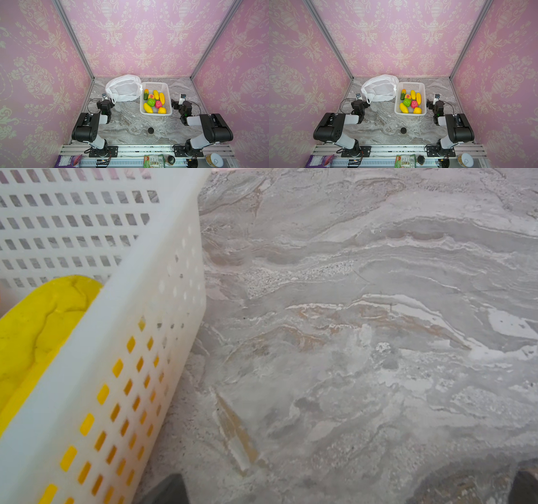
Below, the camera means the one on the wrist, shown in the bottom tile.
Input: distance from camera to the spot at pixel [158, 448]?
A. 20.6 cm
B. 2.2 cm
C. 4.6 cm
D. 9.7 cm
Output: A
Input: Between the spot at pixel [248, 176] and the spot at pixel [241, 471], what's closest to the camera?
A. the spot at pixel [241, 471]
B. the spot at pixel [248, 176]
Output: A
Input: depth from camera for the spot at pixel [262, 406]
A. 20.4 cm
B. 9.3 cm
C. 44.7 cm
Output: A
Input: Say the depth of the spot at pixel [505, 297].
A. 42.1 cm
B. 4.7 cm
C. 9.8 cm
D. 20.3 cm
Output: D
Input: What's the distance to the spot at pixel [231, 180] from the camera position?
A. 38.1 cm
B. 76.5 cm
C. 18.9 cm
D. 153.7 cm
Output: A
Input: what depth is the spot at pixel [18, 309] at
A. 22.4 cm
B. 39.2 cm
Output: A
